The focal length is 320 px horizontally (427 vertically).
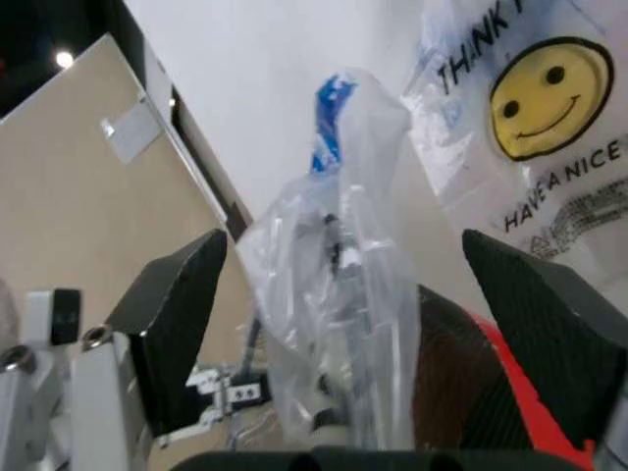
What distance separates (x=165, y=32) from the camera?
0.863 m

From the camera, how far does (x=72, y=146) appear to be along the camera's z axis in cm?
185.5

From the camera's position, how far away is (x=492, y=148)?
13.95 inches

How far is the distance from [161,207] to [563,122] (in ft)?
6.842

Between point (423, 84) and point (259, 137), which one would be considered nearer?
point (423, 84)

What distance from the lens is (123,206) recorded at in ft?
6.297

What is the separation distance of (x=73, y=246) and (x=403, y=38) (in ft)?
6.635

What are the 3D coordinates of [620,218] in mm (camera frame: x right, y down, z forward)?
(327, -15, 332)

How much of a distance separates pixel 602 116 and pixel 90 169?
2.248m

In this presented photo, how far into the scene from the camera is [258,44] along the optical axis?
0.628 meters

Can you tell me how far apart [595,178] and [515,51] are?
0.128m

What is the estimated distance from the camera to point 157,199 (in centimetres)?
201.5

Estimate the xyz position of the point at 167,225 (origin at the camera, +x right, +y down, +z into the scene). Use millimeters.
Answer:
(-914, -56, 2022)

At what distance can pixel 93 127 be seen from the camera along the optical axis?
1.918 m

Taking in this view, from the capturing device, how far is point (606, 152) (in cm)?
30.7

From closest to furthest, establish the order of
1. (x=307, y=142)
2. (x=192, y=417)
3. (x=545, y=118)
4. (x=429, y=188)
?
(x=192, y=417) < (x=545, y=118) < (x=429, y=188) < (x=307, y=142)

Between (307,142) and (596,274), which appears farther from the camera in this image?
(307,142)
